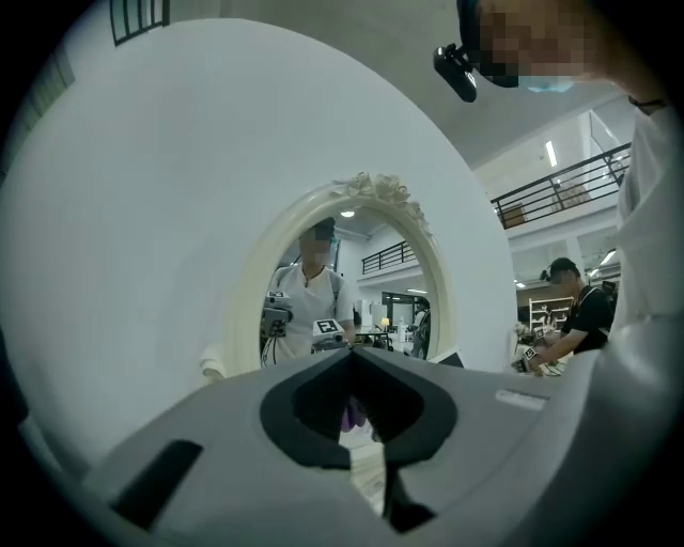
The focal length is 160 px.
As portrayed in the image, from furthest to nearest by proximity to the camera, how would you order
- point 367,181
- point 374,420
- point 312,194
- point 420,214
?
point 420,214
point 367,181
point 312,194
point 374,420

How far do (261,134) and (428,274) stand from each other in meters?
0.54

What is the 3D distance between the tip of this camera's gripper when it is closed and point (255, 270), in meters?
0.19

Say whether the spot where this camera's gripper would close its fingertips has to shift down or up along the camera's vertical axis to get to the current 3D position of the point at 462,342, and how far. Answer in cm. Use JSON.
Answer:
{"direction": "down", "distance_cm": 17.7}

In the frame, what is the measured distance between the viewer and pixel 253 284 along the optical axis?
21.7cm

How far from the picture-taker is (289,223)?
0.25 metres

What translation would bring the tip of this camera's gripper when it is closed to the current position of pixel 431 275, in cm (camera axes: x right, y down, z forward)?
(24.0, -4.3, 33.1)

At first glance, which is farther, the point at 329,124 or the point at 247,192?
the point at 329,124

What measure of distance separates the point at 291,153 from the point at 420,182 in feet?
1.38

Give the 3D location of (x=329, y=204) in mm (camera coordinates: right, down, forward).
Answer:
(-32, -128, 294)

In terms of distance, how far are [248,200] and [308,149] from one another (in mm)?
176

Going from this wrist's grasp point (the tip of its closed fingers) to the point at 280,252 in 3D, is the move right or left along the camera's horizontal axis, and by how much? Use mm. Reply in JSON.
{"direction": "left", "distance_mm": 111}

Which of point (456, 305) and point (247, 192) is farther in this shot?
point (456, 305)

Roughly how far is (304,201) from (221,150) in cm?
18.5

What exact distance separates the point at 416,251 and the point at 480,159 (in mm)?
4570

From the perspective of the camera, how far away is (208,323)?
0.585 ft

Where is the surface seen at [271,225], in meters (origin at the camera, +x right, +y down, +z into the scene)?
(-0.118, -0.072, 0.238)

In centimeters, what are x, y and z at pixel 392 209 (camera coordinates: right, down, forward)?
(11.5, -15.3, 37.8)

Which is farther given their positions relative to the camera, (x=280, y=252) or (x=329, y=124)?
(x=329, y=124)

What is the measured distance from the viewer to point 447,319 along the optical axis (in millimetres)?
411

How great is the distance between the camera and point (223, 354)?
0.585 feet

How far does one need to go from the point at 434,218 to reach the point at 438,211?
0.204ft

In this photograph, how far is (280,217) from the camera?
246 millimetres

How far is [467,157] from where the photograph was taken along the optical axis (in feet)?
9.52

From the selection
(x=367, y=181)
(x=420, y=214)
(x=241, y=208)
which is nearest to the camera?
(x=241, y=208)

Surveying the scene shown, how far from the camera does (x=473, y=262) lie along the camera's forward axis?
576 mm

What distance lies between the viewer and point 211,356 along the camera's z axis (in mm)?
171
